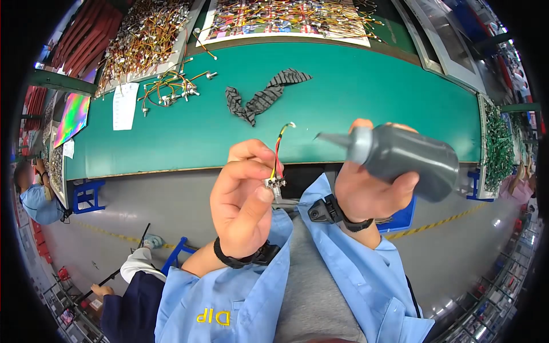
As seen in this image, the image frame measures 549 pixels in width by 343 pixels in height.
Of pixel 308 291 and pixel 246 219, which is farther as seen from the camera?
pixel 308 291

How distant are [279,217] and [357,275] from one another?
0.637 feet

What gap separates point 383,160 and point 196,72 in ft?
1.437

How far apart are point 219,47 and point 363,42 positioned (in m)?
0.377

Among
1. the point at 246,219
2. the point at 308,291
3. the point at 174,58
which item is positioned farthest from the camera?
the point at 174,58

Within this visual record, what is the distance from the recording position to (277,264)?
8.61 inches

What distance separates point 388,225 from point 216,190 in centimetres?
99.6

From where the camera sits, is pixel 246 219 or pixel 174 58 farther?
pixel 174 58

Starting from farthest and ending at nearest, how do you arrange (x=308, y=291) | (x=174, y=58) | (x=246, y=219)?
(x=174, y=58) → (x=308, y=291) → (x=246, y=219)

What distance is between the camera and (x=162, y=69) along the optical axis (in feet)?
1.026

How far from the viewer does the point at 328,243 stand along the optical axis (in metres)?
0.272

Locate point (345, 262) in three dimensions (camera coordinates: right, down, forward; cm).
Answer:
(10.0, 13.0, 23.6)

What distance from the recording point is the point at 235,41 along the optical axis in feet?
1.081

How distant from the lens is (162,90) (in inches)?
13.88

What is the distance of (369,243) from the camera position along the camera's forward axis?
0.297 metres

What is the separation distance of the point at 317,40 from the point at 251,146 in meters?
0.374

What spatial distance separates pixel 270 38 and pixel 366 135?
389 mm

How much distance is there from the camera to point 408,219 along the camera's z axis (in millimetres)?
848

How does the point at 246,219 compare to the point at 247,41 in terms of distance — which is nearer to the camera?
the point at 246,219

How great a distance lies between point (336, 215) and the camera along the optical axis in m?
0.241

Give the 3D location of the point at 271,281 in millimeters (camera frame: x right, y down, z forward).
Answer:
(-12, 129, 194)

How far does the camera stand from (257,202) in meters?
0.152

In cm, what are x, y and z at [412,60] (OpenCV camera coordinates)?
(40.9, -36.6, 33.6)
